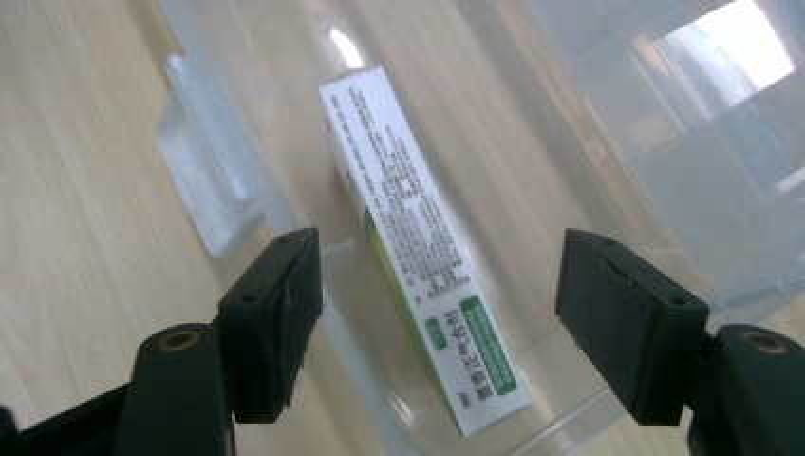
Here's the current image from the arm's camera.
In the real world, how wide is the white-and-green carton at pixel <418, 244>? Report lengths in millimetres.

Approx. 29 mm

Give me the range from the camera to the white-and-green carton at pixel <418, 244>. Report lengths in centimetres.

Approx. 15.1 cm

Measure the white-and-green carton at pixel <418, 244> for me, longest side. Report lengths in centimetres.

Approx. 13.8 cm

